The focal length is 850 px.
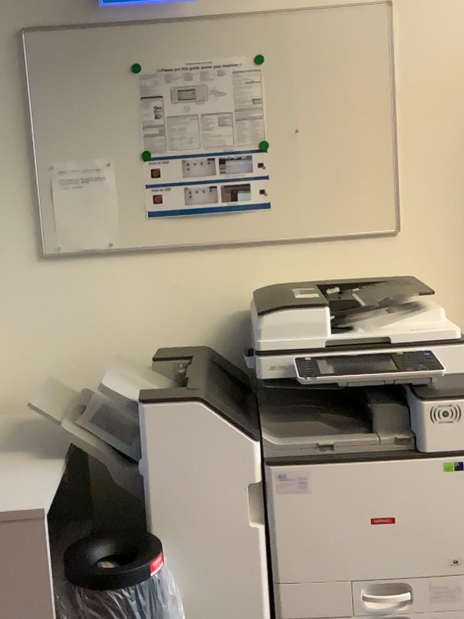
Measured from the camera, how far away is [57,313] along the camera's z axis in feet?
9.38

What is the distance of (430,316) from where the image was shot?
254 cm

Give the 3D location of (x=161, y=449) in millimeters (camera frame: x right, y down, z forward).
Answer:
(-184, 364, 2257)

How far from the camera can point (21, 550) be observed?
2.06m

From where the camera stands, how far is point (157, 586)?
2.14 metres

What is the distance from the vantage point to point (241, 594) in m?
2.33

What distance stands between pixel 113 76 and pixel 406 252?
44.6 inches

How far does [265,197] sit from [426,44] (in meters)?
0.72

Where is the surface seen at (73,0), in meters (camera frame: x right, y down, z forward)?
(-0.51, -1.00, 2.68)

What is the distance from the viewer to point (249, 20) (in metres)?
2.71

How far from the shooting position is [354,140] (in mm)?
2791

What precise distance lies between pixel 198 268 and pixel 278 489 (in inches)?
34.1

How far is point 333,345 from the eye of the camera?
2371mm

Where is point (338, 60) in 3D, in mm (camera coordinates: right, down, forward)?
(346, -809, 2743)

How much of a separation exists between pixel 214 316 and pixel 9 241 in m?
0.73

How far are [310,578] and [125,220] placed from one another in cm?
124

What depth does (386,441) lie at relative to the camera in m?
2.29
